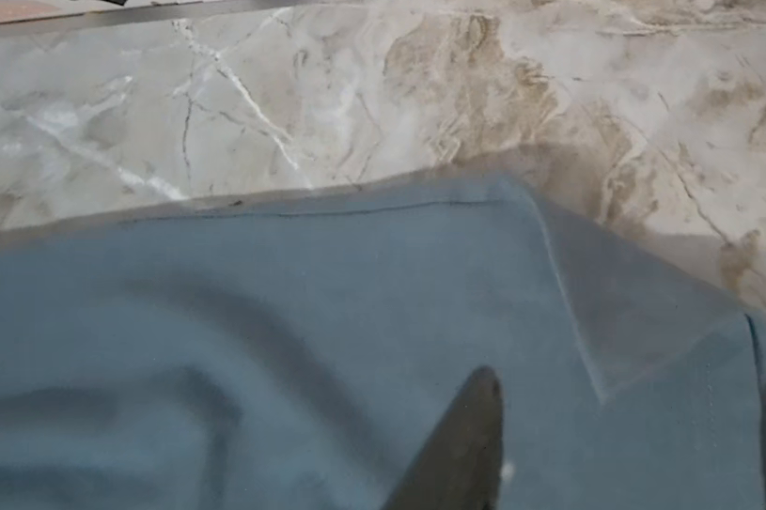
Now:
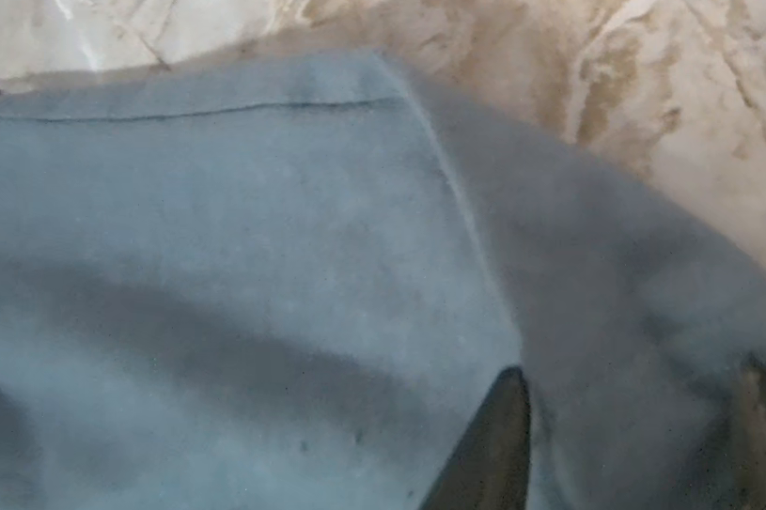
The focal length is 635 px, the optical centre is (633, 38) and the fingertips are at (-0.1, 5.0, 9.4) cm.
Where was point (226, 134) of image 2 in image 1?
[405, 220]
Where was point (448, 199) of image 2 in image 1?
[540, 250]
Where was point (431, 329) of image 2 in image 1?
[517, 322]
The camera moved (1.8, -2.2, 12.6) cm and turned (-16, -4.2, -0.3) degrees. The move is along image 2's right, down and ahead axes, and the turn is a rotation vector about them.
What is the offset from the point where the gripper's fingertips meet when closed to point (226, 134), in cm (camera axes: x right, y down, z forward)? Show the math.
In image 1: (405, 220)
Lens distortion: small
With the camera's turn undone = (405, 220) rotated by (16, 4.2, 0.3) degrees = (464, 35)
Shift in x = 464 - 226 = 238 px
Pixels from centre = 464 - 633 = -169 px
Depth = (focal length * move right - pixels from centre * move ahead) / shift = (635 * 1.8 - (-169) * 12.6) / 238 = (1143 - (-2129.4)) / 238 = 3272.4 / 238 = 13.7 cm
Right of the camera = (x - centre x) * depth / focal length = (226 - 633) * 13.7 / 635 = -8.8 cm
Down from the camera = (y - centre y) * depth / focal length = (134 - 38) * 13.7 / 635 = 2.1 cm
Offset = (right, down, depth) - fingertips = (-8.8, 2.1, 13.7) - (-0.1, 5.0, 9.4) = (-8.7, -2.9, 4.3) cm
Between the fingers? no
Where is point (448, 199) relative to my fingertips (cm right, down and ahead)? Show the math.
In image 1: (540, 250)
Lens distortion: small
With the camera's turn undone = (540, 250) rotated by (16, 4.2, 0.3) degrees = (590, 64)
Shift in x = 590 - 448 = 142 px
Pixels from centre = 590 - 633 = -43 px
Depth = (focal length * move right - pixels from centre * move ahead) / shift = (635 * 1.8 - (-43) * 12.6) / 142 = (1143 - (-541.8)) / 142 = 1684.8 / 142 = 11.9 cm
Right of the camera ~ -3.4 cm
Down from the camera ~ 2.8 cm
Offset = (right, down, depth) - fingertips = (-3.4, 2.8, 11.9) - (-0.1, 5.0, 9.4) = (-3.3, -2.2, 2.5) cm
Between the fingers? no
